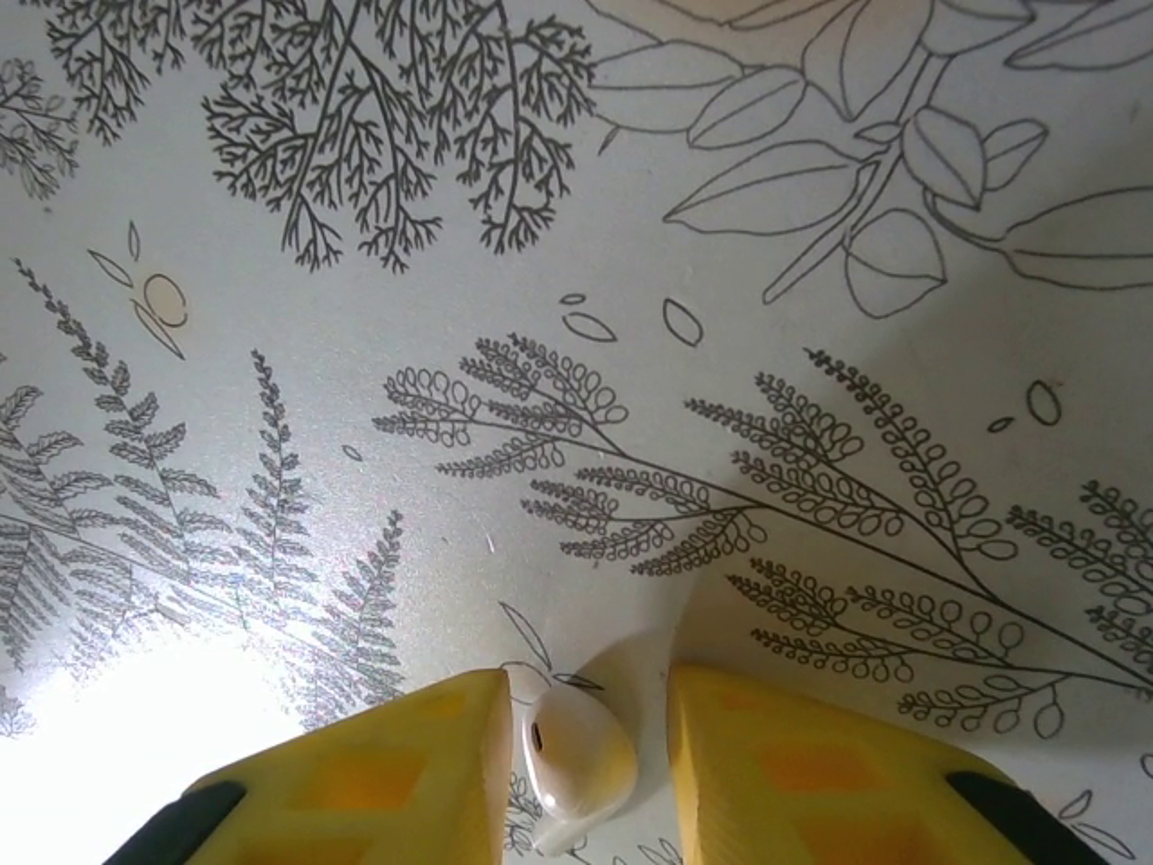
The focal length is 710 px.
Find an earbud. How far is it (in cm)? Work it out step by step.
Pixel: (579, 748)
Edges: (527, 773), (637, 761)
Apparent size = sqrt((637 - 527)**2 + (773 - 761)**2) = 111 px
Actual size ~ 1.5 cm
Depth = focal length * actual size / apparent size = 710 * 1.5 / 111 = 9.6 cm
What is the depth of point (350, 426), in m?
0.094
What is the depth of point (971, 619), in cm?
7.5
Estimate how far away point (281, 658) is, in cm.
11.8
